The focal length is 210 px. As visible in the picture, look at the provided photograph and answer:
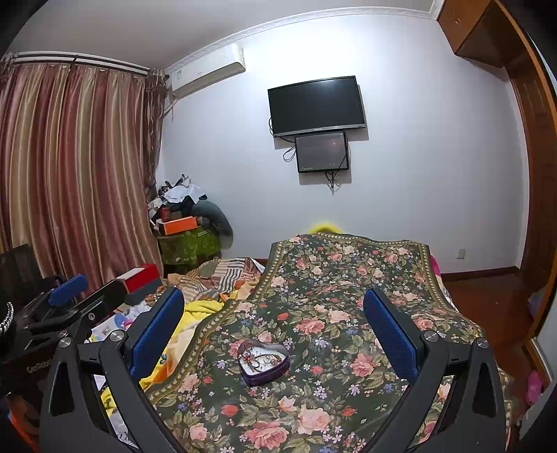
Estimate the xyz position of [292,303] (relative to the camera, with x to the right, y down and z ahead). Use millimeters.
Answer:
(60, 205, 581)

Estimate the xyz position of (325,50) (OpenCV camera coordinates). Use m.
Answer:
(0.456, -1.521, 1.306)

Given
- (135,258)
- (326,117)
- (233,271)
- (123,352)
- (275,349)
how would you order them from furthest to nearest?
(135,258), (326,117), (233,271), (275,349), (123,352)

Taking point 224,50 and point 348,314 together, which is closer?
point 348,314

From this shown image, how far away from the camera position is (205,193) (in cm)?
203.3

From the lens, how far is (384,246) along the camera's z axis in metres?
0.906

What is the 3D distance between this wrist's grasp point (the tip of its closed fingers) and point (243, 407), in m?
0.290

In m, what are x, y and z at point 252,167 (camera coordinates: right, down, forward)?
(-0.168, -0.549, 1.819)

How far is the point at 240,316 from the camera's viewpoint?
53.1 centimetres

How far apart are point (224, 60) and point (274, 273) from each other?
190.6 cm

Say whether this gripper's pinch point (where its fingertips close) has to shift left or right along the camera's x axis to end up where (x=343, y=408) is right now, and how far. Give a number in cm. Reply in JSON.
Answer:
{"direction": "right", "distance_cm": 11.4}

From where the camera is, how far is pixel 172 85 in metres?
1.751

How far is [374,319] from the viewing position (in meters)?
0.103

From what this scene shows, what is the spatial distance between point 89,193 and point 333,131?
2049 mm

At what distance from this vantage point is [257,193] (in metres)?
1.863

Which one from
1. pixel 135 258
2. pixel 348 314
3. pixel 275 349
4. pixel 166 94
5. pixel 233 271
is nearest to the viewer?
pixel 275 349

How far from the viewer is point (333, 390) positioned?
29.0 centimetres

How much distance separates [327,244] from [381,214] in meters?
0.825

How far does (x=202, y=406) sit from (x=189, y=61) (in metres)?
2.732

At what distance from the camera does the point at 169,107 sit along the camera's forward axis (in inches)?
77.72

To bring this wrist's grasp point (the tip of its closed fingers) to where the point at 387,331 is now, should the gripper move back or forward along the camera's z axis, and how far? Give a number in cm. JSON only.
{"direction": "back", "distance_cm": 4.1}

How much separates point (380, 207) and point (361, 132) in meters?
0.598

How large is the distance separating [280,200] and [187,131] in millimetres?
1250

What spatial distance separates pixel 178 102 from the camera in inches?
76.12

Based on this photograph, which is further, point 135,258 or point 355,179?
point 135,258

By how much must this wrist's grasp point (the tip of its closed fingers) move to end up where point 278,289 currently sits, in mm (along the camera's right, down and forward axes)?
(24, 177, 639)

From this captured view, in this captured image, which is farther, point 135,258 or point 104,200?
point 135,258
